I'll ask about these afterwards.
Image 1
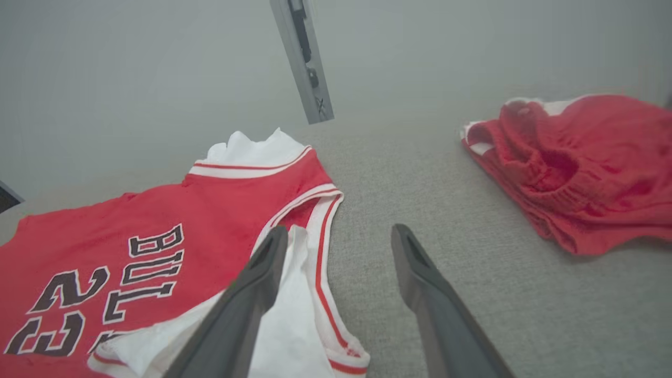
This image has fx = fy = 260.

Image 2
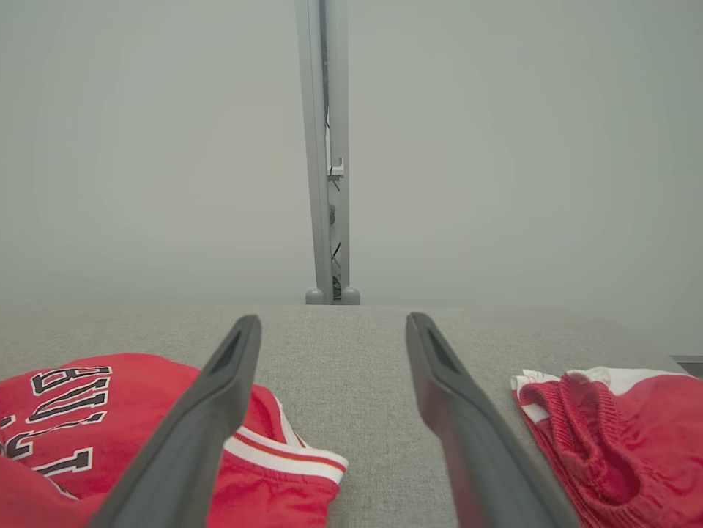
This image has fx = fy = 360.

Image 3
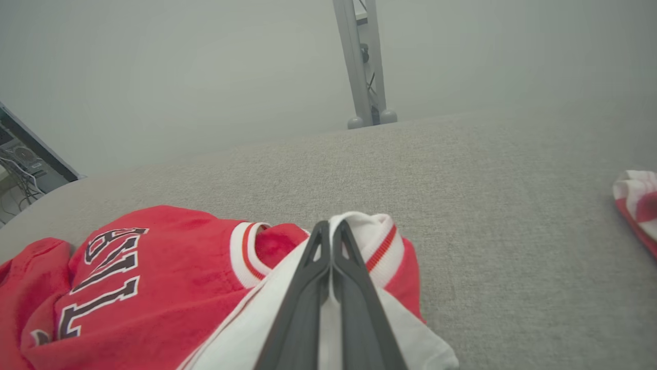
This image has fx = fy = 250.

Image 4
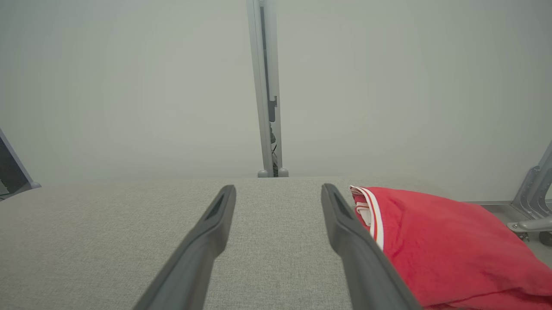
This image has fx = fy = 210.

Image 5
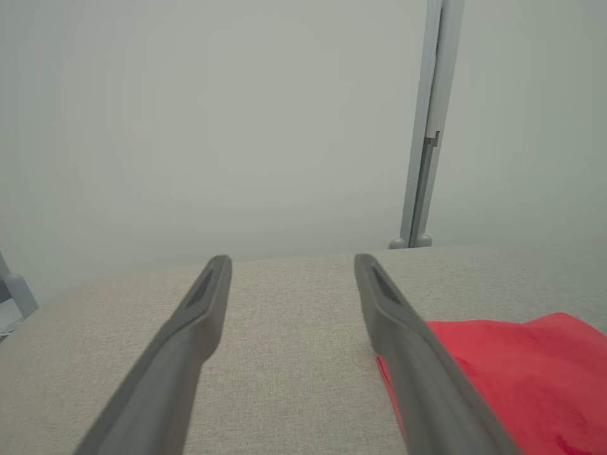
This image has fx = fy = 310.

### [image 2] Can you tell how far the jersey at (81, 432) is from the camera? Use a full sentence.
Seen from the camera, the jersey at (81, 432) lies at a depth of 7.9 in.

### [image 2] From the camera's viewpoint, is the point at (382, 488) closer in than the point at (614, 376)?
Yes

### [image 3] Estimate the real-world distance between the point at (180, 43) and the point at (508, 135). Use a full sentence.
A string stretched from the point at (180, 43) to the point at (508, 135) would measure 24.9 in.

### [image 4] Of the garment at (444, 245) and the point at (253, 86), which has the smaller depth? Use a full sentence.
Comparing how far the garment at (444, 245) and the point at (253, 86) are from the camera, the nearer is the garment at (444, 245).

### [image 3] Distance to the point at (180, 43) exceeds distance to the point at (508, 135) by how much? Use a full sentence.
The extra depth of the point at (180, 43) over the point at (508, 135) is 11.7 in.

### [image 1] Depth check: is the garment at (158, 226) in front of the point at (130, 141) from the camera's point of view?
Yes

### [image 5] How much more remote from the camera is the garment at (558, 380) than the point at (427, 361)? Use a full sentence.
Along the optical axis, the garment at (558, 380) is offset behind the point at (427, 361) by 5.9 in.

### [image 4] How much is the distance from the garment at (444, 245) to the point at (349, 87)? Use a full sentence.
The direct distance between the garment at (444, 245) and the point at (349, 87) works out to 21.6 in.

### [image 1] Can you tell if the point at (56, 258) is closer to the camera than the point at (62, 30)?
Yes

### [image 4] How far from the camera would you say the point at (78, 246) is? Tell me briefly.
The point at (78, 246) is at a depth of 12.4 in.

